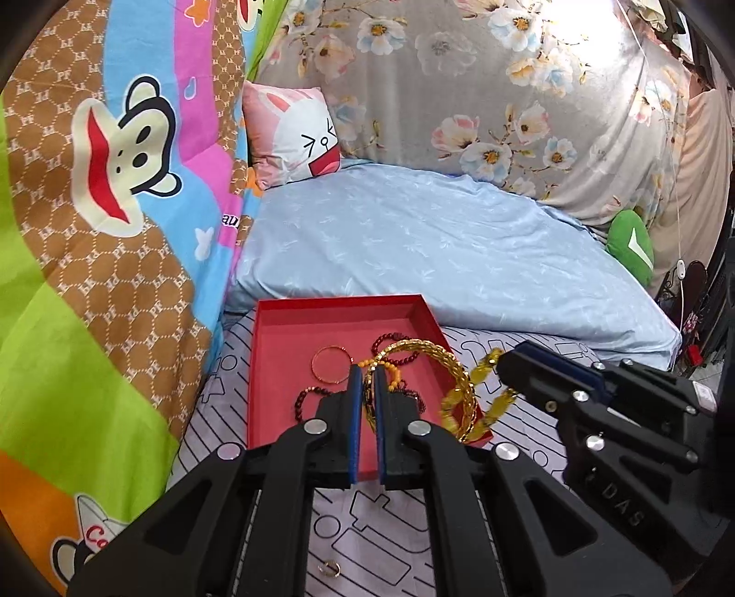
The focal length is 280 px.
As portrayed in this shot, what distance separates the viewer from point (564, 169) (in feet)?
2.997

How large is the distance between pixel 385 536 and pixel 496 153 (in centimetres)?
122.3

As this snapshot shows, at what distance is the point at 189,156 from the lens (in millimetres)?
342

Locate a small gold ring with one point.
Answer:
(330,567)

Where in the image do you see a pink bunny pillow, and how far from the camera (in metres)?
(294,132), 0.702 metres

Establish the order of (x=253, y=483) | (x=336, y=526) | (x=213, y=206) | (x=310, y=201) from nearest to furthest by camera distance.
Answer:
(x=253, y=483)
(x=336, y=526)
(x=213, y=206)
(x=310, y=201)

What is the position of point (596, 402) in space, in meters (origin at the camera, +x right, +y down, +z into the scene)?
(0.091, 0.041, 0.079)

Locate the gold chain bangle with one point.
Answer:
(444, 359)

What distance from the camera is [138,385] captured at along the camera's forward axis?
205 millimetres

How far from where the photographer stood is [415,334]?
16.73 inches

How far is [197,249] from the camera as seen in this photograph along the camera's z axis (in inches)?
12.34

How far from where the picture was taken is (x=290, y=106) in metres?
0.674

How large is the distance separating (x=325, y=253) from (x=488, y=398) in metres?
0.358

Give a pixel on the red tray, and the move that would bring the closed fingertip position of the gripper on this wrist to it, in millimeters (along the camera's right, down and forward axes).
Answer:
(275, 367), offset (-118, 53, 215)

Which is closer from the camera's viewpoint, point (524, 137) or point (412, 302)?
point (412, 302)

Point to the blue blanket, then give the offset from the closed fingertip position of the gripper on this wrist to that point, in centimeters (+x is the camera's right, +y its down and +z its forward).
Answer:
(437, 257), offset (14.0, -11.8, 41.9)

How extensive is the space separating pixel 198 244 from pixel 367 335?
0.270 meters

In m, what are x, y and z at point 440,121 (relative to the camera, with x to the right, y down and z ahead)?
(0.277, -0.667, 0.890)

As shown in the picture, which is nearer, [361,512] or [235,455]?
[235,455]

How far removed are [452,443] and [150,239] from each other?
1.074ft

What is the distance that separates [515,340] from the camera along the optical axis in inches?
17.09

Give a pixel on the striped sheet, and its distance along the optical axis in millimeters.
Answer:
[528, 441], 290 millimeters

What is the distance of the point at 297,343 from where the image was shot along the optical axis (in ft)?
1.247
